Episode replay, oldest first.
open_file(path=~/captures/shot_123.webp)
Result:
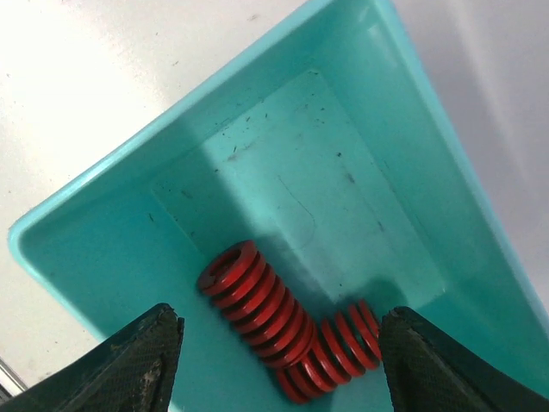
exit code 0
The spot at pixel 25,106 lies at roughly 14.3 cm from the camera.
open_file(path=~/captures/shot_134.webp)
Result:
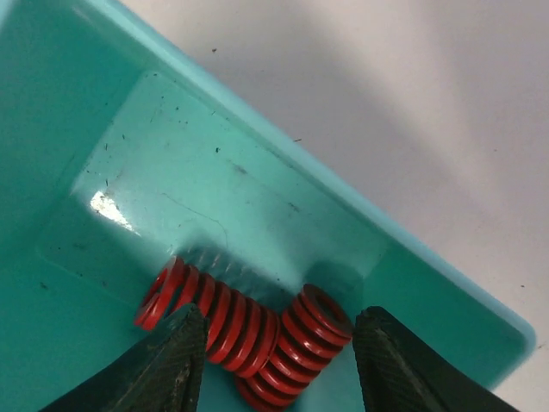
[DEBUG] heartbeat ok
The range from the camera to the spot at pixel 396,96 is 14.0 cm.
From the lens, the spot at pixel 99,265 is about 14.2 cm away.
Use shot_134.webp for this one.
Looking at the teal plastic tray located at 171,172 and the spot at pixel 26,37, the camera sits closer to the spot at pixel 26,37.
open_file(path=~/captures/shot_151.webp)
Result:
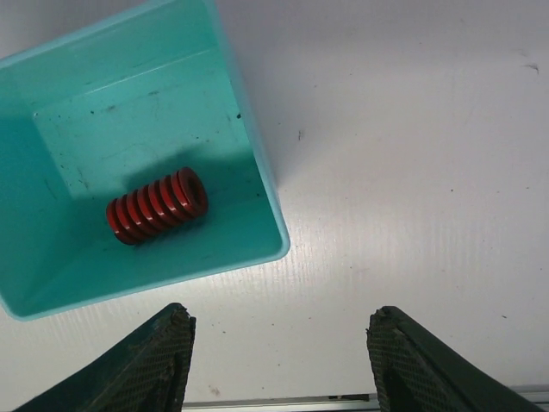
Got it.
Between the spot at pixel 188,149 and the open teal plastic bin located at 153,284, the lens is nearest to the open teal plastic bin located at 153,284.
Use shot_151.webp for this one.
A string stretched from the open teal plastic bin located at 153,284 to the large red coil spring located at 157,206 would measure 4.8 cm.
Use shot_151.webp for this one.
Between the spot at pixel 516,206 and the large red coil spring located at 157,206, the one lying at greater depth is the spot at pixel 516,206.
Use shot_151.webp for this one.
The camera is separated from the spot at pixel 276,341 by 25.1 cm.
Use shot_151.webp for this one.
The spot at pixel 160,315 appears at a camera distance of 8.0 cm.
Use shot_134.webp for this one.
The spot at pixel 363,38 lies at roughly 13.1 cm from the camera.
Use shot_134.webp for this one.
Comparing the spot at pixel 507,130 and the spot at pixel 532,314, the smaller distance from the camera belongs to the spot at pixel 507,130.
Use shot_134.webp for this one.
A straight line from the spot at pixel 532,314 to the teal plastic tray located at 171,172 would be 21.5 cm long.
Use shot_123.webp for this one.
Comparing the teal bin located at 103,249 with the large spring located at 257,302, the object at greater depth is the large spring.
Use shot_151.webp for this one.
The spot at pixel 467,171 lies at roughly 20.8 cm from the camera.
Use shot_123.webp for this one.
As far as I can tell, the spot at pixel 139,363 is 7.1 cm from the camera.
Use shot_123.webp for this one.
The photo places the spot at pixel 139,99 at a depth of 14.3 cm.
